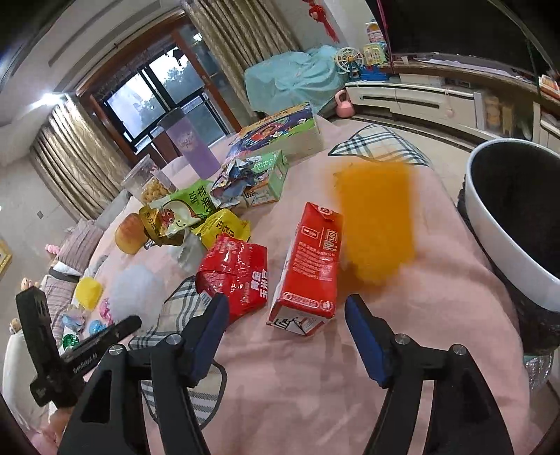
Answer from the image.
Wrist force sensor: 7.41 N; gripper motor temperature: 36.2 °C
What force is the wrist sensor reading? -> The wrist force sensor reads 7.41 N.
How far from the camera would you say the colourful box at (280, 133) is? Answer in centimetres. Round it. Write numbers in words. -> Thirty-four centimetres.
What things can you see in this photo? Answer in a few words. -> Snack packets, boxes, a tumbler, a jar, a table, curtains, a window, a sofa, a large black-and-white container and gripper fingers.
Give the depth of the red snack bag at (235, 273) relative to the camera. Answer in centimetres. Round it. Write numbers in words. -> Eighteen centimetres.
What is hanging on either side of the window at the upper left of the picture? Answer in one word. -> Curtains
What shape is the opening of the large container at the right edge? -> The opening of the container is round.
distance from camera to the red milk carton at (308, 270)? Answer in centimetres. Round it. Write numbers in words. -> Thirteen centimetres.
Which is farther away in this picture, the green carton at (266, 182) or point (405, 293)? -> The green carton at (266, 182).
